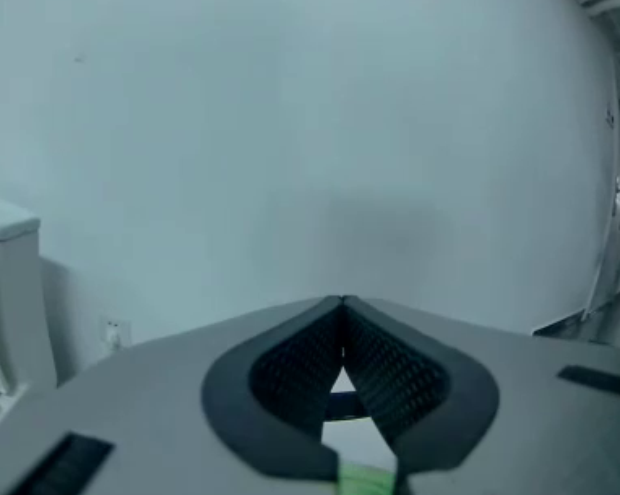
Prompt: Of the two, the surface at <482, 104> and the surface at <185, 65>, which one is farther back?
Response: That would be the surface at <482, 104>.

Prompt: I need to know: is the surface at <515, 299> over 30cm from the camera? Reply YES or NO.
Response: YES

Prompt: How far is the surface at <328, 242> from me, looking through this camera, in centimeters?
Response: I'd estimate 58.8cm.

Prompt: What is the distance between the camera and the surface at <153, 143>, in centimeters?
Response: Estimated at 44.0cm.

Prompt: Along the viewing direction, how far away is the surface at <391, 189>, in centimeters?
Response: About 58.2cm.

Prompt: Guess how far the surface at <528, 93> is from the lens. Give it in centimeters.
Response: That's 59.9cm.

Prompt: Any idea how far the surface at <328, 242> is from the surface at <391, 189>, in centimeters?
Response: ~21.0cm

